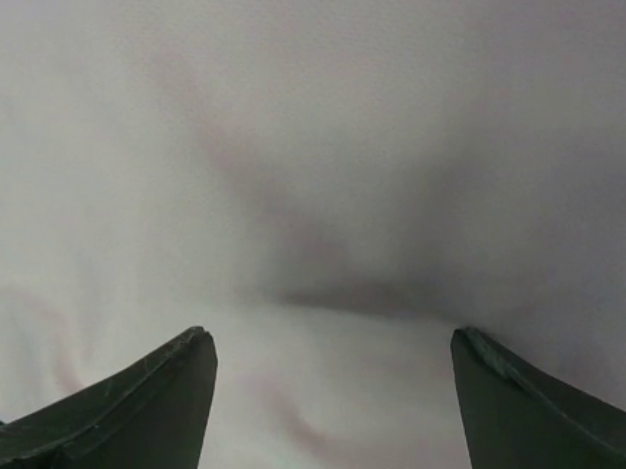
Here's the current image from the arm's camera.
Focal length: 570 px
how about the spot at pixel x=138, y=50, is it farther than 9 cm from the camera yes
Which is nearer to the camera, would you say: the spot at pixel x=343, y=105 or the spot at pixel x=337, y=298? the spot at pixel x=343, y=105
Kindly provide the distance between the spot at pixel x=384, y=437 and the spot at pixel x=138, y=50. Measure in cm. 13.1 cm
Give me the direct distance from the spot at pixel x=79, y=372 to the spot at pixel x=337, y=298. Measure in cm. 12.8 cm
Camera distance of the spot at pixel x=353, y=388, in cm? 17.2 cm
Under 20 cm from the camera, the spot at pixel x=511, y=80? yes
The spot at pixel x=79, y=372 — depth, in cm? 22.7 cm
